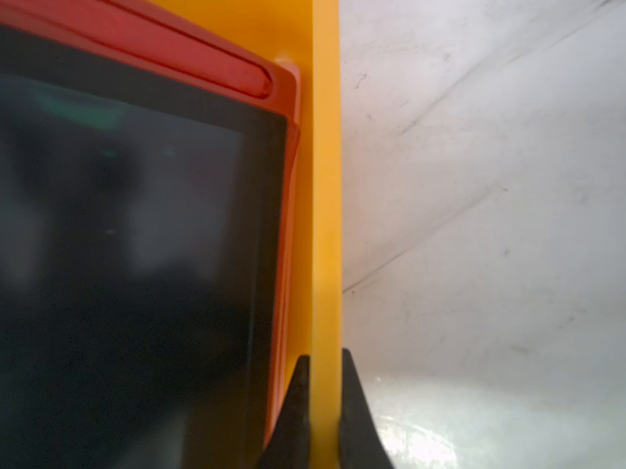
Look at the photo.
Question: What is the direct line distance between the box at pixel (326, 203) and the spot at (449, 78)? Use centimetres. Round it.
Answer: Best guess: 11 centimeters.

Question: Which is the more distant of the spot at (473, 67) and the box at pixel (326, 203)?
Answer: The spot at (473, 67), by depth.

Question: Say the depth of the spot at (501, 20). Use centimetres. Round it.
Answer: Depth: 13 centimeters.

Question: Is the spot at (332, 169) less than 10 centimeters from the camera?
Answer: yep

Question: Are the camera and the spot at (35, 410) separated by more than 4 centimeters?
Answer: yep

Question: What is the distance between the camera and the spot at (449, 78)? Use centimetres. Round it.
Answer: Its depth is about 13 centimeters.

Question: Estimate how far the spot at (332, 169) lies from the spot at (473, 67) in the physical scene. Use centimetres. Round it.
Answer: Roughly 12 centimeters.

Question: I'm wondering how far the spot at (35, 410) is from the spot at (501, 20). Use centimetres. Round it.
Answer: Roughly 22 centimeters in a straight line.

